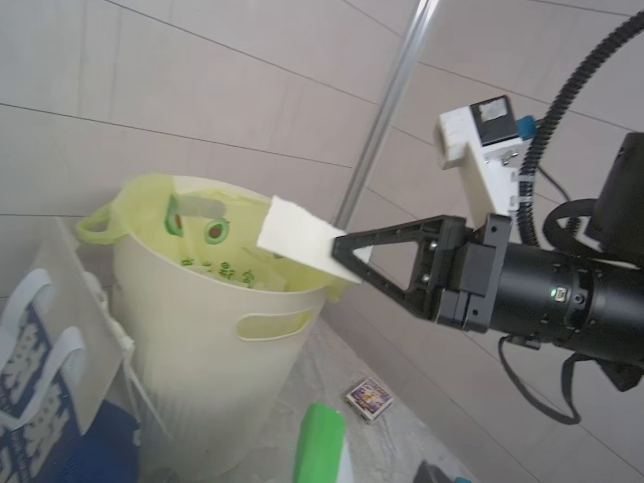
| fingertip plane to the paper at (297, 234) | 8.0 inches |
